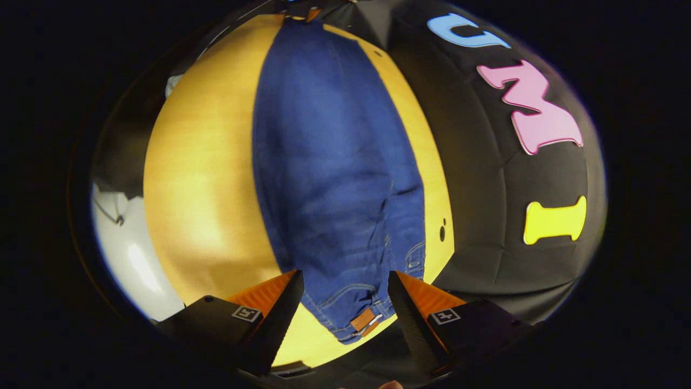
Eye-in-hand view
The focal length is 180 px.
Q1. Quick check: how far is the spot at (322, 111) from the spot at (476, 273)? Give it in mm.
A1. Approximately 767 millimeters

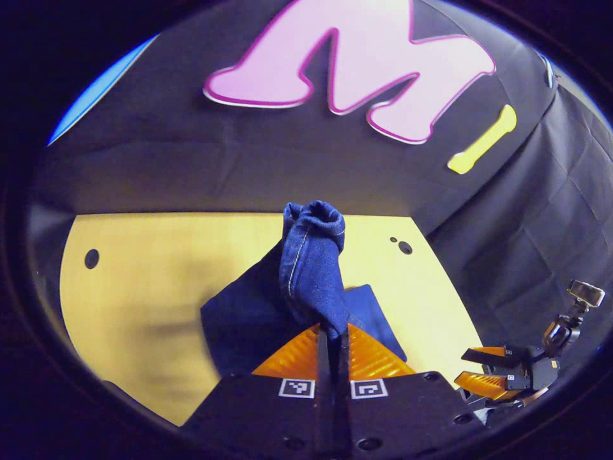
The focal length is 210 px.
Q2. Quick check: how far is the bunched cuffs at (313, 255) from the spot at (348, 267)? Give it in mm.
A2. Approximately 351 millimeters

